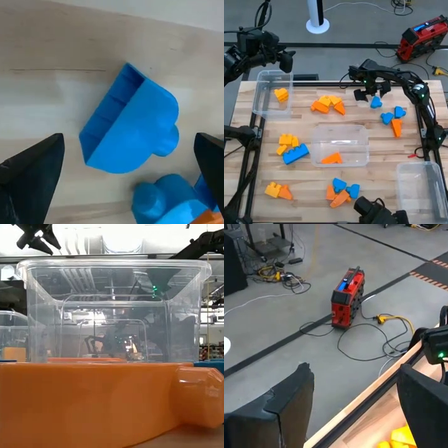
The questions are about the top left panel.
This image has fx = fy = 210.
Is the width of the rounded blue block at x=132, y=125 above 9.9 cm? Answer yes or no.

no

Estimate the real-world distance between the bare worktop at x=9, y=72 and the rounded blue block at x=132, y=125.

7.8 cm

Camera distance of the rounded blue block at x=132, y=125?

12.1 cm

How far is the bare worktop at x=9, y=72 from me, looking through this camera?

11.9 cm

